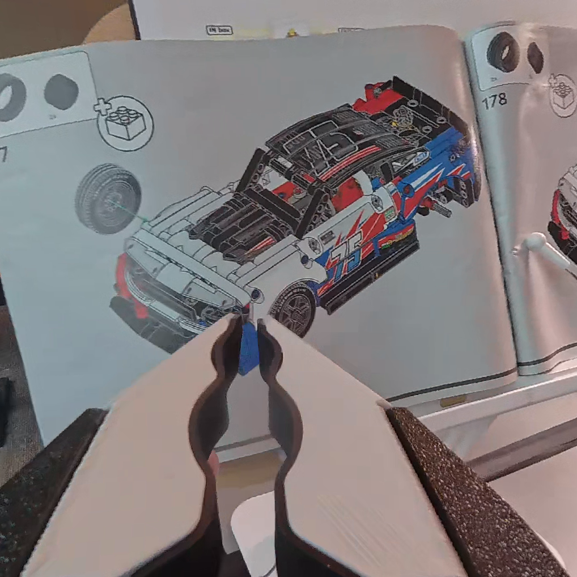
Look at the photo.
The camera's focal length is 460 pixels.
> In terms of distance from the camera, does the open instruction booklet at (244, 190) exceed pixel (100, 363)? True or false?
true
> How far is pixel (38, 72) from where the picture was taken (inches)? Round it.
8 inches
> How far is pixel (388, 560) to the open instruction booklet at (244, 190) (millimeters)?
184 millimeters
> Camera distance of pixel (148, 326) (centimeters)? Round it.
20 centimeters
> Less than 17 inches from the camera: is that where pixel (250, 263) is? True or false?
true
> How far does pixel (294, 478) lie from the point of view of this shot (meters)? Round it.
0.08 meters
